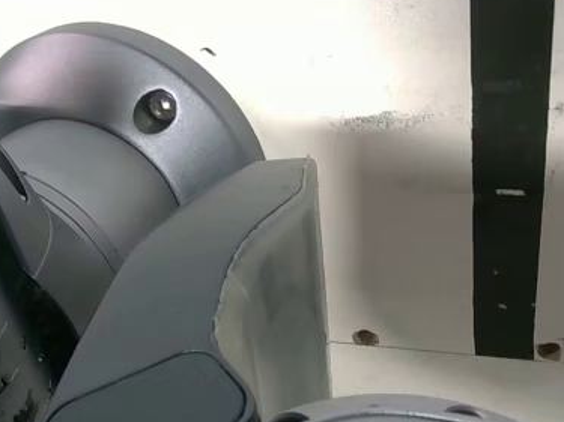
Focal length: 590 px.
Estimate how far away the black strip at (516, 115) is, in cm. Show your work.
Actual size ≈ 2.0 cm
Edge pixels: (472, 113), (547, 118)
Apparent size = √((547 − 472)² + (118 − 113)²) = 75 px
Depth = focal length × actual size / apparent size = 590 × 2.0 / 75 = 15.7 cm
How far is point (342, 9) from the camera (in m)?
0.156
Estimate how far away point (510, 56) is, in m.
0.151
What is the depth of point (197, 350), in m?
0.074
